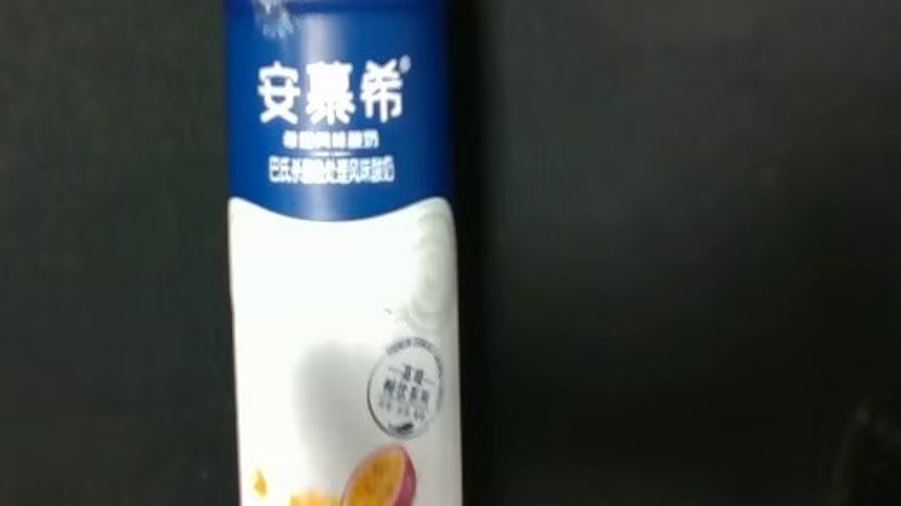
| true width of the blue label located at [337, 94] | 4.5 cm |
| the bottle located at [340, 219]–the blue label located at [337, 94] distance | 2.5 cm |
